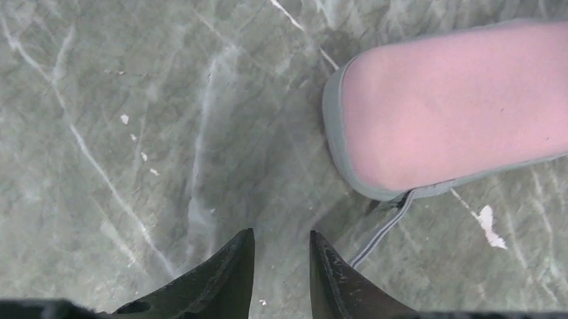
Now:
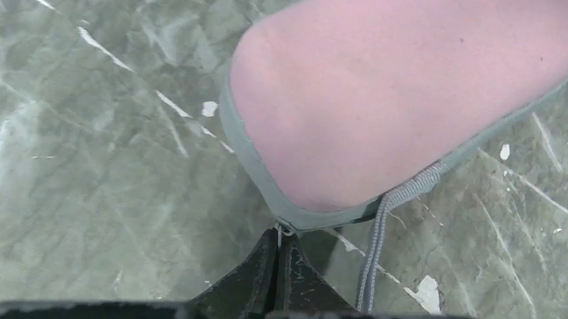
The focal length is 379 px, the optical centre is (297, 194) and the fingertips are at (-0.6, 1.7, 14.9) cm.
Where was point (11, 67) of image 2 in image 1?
[219, 18]
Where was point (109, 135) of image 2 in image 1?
[286, 79]
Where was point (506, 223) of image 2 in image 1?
[543, 174]
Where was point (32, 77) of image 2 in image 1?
[234, 27]
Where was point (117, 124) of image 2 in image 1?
[292, 71]
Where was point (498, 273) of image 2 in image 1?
[532, 209]
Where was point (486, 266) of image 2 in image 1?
[525, 203]
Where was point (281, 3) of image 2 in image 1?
out of view
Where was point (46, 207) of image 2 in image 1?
[241, 128]
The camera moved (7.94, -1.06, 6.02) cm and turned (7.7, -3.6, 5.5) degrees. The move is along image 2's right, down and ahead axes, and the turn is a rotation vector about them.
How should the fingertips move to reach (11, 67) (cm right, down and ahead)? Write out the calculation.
In image 1: (219, 18)
Lens distortion: small
With the camera's turn undone = (219, 18) rotated by (-7.7, 3.6, -5.5) degrees = (234, 85)
Shift in x = 234 - 11 = 223 px
Pixels from centre = 234 - 297 = -63 px
Depth = (focal length * move right - pixels from centre * move ahead) / shift = (379 * 7.94 - (-63) * 6.02) / 223 = (3009.26 - (-379.26)) / 223 = 3388.52 / 223 = 15.2 cm
Right of the camera ≈ -11.6 cm
Down from the camera ≈ -5.2 cm
Offset = (right, down, depth) - fingertips = (-11.6, -5.2, 15.2) - (-0.6, 1.7, 14.9) = (-11.0, -6.9, 0.3) cm
Would closing now pinch that exact spot? no
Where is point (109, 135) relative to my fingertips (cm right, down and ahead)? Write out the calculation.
In image 1: (286, 79)
Lens distortion: small
With the camera's turn undone = (286, 79) rotated by (-7.7, 3.6, -5.5) degrees = (302, 133)
Shift in x = 302 - 109 = 193 px
Pixels from centre = 302 - 297 = 5 px
Depth = (focal length * move right - pixels from centre * move ahead) / shift = (379 * 7.94 - 5 * 6.02) / 193 = (3009.26 - 30.1) / 193 = 2979.16 / 193 = 15.4 cm
Right of the camera = (x - centre x) * depth / focal length = (109 - 297) * 15.4 / 379 = -7.6 cm
Down from the camera = (y - centre y) * depth / focal length = (135 - 194) * 15.4 / 379 = -2.4 cm
Offset = (right, down, depth) - fingertips = (-7.6, -2.4, 15.4) - (-0.6, 1.7, 14.9) = (-7.0, -4.1, 0.5) cm
Would closing now pinch that exact spot? no
